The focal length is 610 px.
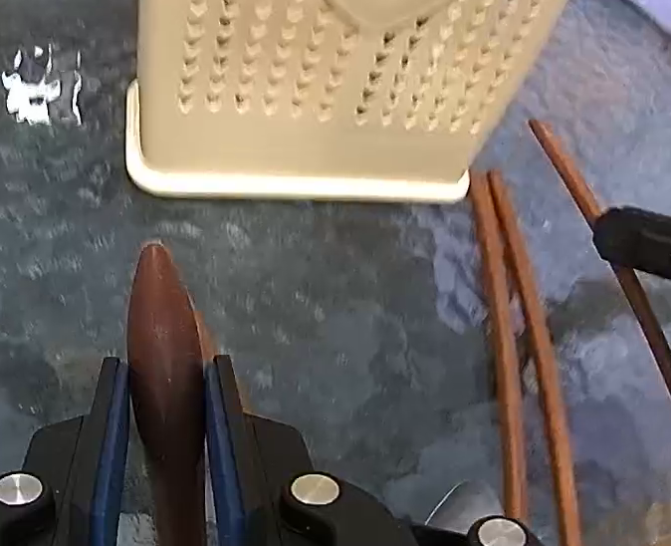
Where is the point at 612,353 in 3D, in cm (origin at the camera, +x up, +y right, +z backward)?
(-3.2, 11.1, -22.2)

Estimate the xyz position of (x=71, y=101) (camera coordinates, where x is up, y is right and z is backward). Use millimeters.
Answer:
(68, -103, -219)

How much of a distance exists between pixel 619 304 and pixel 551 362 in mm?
62

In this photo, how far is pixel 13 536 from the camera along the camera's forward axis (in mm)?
68

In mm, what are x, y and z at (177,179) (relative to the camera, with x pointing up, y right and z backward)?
(32, -53, -201)

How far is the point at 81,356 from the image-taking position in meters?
0.161

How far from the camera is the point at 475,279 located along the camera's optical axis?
222mm

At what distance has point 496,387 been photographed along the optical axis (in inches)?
7.76

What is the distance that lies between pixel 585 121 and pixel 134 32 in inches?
9.73

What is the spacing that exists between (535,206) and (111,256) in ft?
0.581

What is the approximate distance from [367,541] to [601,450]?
0.152 metres

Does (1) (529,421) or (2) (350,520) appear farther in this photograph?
(1) (529,421)

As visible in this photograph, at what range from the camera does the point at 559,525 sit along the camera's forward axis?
172 millimetres

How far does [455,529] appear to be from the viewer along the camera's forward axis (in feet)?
0.539

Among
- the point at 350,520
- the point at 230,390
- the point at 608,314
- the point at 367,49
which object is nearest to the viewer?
the point at 350,520

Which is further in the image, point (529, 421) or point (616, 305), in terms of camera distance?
point (616, 305)

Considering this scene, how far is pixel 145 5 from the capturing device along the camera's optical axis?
0.482 feet

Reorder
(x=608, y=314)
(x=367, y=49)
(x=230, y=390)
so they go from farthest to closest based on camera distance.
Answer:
1. (x=608, y=314)
2. (x=367, y=49)
3. (x=230, y=390)

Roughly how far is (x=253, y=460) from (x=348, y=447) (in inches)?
3.30

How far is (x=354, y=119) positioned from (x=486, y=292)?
0.258 feet

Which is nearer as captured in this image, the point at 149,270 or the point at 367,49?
the point at 149,270

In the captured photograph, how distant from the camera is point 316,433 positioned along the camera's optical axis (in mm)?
170

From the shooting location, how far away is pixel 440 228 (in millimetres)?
232
